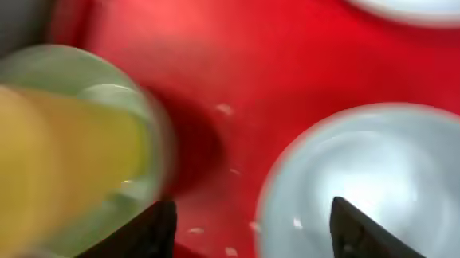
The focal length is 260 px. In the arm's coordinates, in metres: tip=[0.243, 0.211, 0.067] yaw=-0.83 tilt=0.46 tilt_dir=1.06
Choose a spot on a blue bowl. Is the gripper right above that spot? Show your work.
Blue bowl: at (383, 186)
Going straight down, the gripper lands at: (270, 168)
Gap right in the image ≈ 0.068 m
Gap up in the image ≈ -0.008 m
Image right, in the arm's axes = (cos(yaw), sin(yaw)) = (cos(-0.83), sin(-0.83)) = (0.675, -0.738)
Image up, in the arm's axes = (-sin(yaw), cos(yaw)) = (0.738, 0.675)
Move = gap right × image right + gap up × image up = 0.068 × (0.675, -0.738) + (-0.008) × (0.738, 0.675) = (0.040, -0.056) m
Target = tip + move = (0.243, 0.211) + (0.040, -0.056) = (0.283, 0.155) m
Distance to move = √(0.040² + (-0.056)²) = 0.069 m
Lined up (within 0.02 m)? 0.069 ≥ 0.02, so no
